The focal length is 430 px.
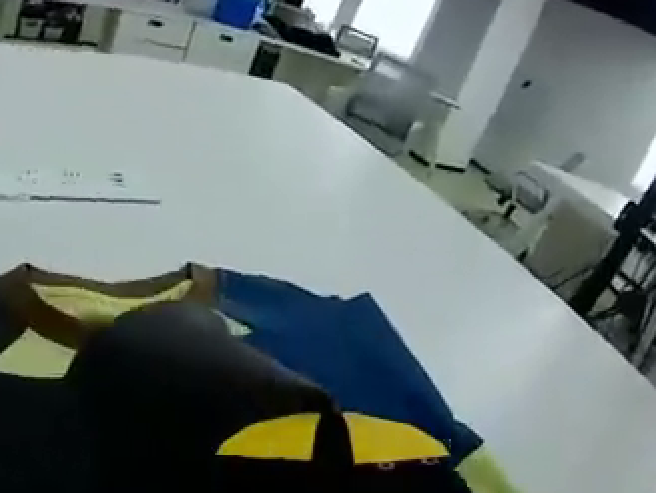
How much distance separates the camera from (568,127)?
12.682 feet

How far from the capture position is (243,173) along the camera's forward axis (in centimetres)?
44.8

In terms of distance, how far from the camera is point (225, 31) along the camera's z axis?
79.84 inches

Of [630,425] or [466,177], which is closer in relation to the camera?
[630,425]

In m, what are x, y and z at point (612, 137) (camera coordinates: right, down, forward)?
(2.916, -1.101, 3.520)

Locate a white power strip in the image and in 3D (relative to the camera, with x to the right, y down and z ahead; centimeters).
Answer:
(7, 183), at (-26.4, -5.0, 27.2)

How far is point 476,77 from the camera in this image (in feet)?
12.321

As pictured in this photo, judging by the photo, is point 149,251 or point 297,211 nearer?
point 149,251

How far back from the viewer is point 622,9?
3.202 metres

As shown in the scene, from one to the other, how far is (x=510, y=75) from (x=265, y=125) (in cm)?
424.4

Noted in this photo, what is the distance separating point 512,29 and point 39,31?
16.072ft

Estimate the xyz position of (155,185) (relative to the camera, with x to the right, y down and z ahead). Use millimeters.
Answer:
(-156, -55, 359)

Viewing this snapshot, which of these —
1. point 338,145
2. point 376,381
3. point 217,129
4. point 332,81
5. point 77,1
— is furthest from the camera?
point 332,81

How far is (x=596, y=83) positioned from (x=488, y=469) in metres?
4.726

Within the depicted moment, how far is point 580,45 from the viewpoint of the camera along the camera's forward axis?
3.657m

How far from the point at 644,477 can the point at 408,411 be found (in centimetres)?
24.0

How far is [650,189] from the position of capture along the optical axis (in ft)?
1.935

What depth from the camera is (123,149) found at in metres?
0.394
